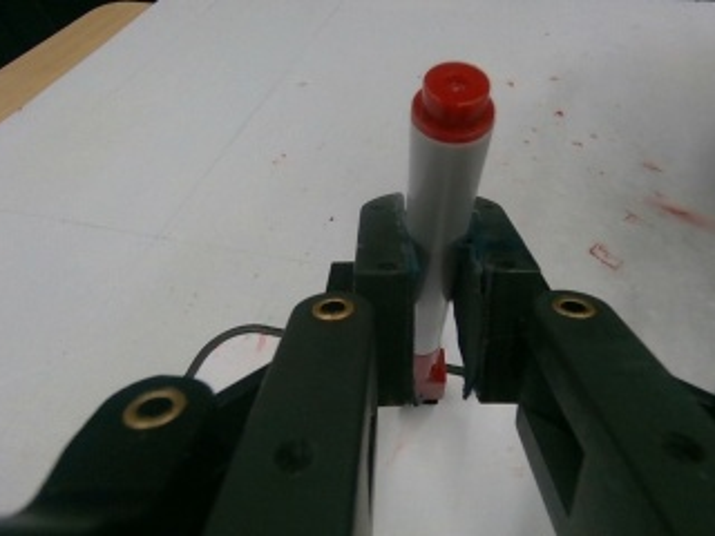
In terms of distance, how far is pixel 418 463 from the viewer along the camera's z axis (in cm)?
14.5

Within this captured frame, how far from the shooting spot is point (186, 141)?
27.7cm

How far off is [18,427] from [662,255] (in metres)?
0.246

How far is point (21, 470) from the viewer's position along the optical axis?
0.541 ft

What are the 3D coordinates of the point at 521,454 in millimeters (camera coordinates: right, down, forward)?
(50, 56, 142)

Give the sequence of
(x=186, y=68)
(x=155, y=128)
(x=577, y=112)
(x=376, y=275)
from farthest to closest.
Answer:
(x=186, y=68) → (x=155, y=128) → (x=577, y=112) → (x=376, y=275)

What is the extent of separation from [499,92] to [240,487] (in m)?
0.277

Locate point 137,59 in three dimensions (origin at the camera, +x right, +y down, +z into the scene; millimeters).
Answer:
(-152, -145, 350)

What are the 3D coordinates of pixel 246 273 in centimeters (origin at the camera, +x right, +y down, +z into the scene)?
(-4.6, 0.2, 20.8)

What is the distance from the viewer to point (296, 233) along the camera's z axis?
0.722 ft

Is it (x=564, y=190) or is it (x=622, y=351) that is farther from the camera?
(x=564, y=190)

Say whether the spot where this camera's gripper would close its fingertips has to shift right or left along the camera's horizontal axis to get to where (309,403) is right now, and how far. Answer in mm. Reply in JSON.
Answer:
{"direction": "left", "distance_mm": 20}

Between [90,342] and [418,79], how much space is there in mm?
224

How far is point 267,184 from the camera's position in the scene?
0.245m

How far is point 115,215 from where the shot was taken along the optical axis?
0.798 feet

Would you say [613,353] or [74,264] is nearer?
[613,353]

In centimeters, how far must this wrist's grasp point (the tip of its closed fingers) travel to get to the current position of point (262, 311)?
10.4

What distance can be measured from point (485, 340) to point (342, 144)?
0.200m

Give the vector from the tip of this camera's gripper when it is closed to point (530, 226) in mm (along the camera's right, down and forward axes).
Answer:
(61, -13, 99)

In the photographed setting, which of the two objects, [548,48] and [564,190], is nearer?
[564,190]

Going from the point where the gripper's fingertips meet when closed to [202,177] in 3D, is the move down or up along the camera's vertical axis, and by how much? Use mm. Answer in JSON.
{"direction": "up", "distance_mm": 42}

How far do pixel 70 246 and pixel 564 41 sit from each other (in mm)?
308

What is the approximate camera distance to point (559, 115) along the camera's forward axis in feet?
0.837

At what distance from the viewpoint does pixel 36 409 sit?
7.04 inches

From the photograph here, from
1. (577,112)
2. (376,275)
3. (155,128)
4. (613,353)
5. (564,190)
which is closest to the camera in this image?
(613,353)

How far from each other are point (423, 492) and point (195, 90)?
276 mm

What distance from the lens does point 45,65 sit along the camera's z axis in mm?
392
